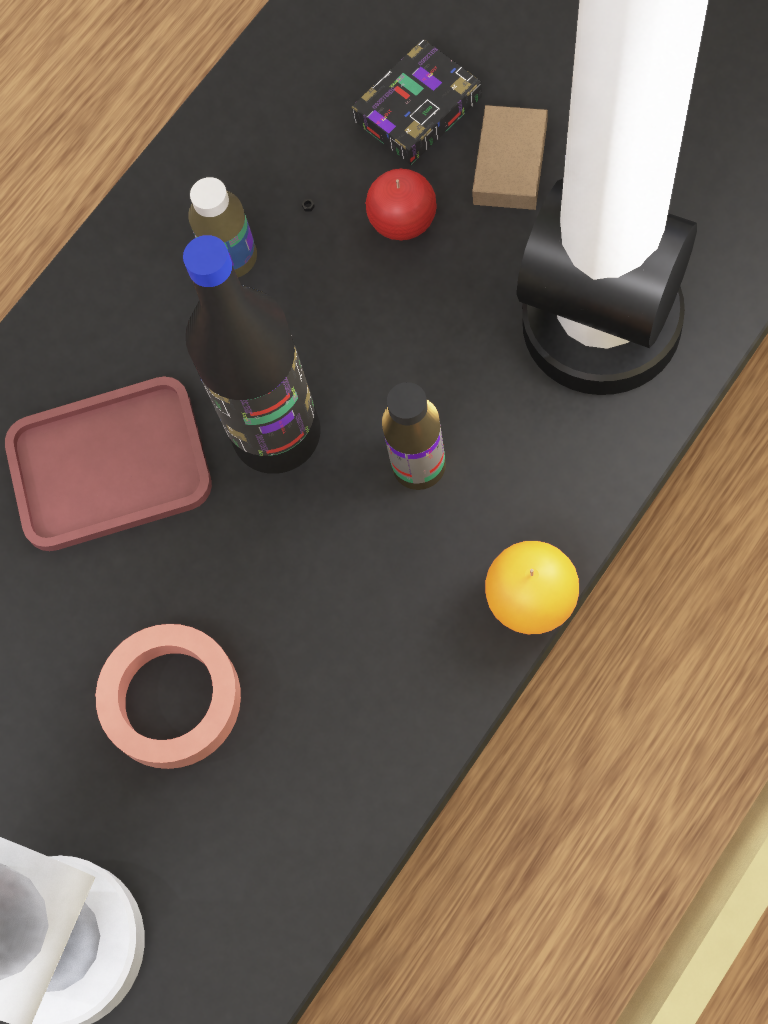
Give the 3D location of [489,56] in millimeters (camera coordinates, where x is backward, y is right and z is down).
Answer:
(-1437, 97, -417)

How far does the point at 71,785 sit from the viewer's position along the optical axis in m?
1.238

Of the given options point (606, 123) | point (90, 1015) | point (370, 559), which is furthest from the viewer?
point (370, 559)

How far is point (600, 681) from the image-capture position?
1982 mm

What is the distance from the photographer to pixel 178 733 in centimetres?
124.5

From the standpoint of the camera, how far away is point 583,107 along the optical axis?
3.411 feet

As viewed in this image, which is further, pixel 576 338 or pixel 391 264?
pixel 391 264

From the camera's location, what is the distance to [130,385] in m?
1.342

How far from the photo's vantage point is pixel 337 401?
4.369 ft

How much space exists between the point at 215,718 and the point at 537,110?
60.2 cm

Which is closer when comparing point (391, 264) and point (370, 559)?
point (370, 559)

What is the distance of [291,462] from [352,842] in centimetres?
31.4

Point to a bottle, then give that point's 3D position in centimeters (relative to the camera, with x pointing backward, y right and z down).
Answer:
(222, 222), at (-130.6, -13.4, -24.1)

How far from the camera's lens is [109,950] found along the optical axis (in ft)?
3.795

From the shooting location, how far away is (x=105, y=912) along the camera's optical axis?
1.167m

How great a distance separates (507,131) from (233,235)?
0.263 meters

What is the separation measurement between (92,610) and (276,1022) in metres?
0.360

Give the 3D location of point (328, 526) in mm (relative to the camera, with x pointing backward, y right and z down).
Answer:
(-1293, -46, 12)
